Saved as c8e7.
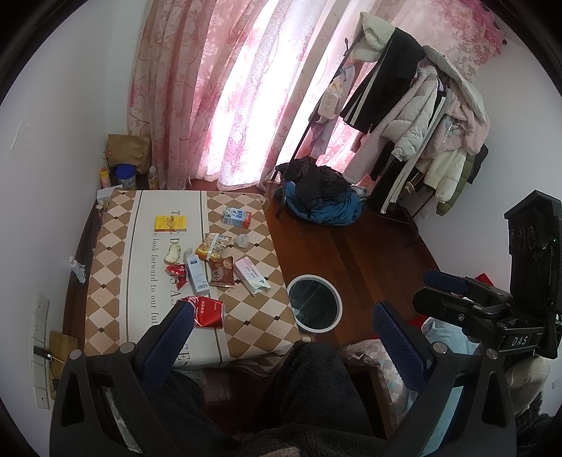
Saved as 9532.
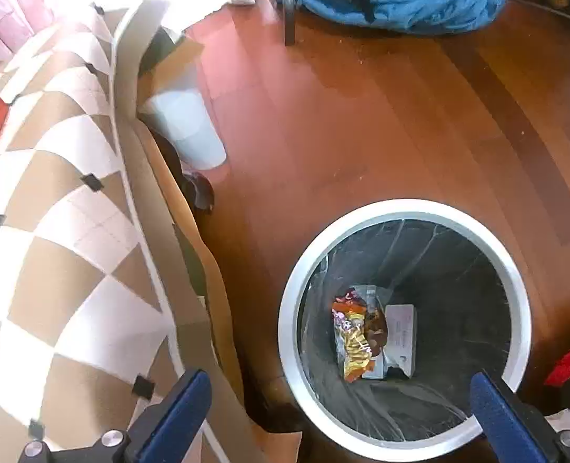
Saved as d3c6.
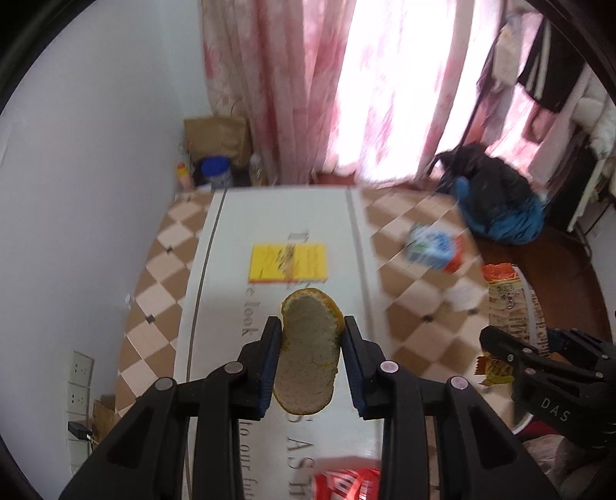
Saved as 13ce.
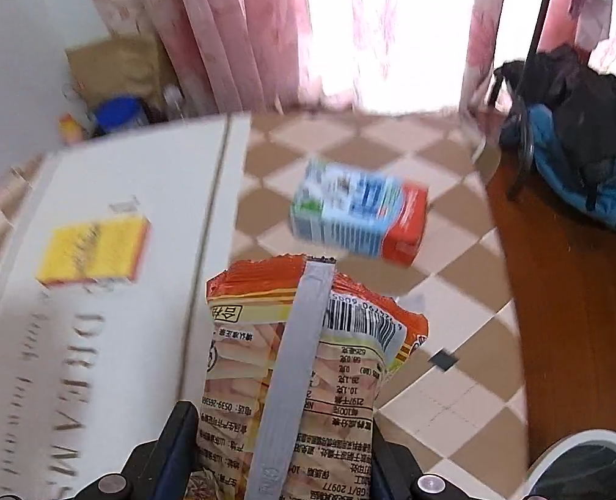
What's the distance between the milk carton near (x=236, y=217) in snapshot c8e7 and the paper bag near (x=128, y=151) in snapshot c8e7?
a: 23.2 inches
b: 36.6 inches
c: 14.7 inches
b
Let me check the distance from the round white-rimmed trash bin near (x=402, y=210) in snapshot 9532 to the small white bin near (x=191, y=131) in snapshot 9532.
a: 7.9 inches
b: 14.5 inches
b
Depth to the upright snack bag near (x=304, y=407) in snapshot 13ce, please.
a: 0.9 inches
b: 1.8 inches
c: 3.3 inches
c
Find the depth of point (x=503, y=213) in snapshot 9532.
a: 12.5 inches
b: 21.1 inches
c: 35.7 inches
b
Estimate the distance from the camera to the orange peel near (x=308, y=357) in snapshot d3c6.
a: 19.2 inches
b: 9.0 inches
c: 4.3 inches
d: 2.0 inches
c
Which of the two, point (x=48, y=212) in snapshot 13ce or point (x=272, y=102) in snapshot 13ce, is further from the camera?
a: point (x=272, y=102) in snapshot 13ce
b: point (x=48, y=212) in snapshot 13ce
a
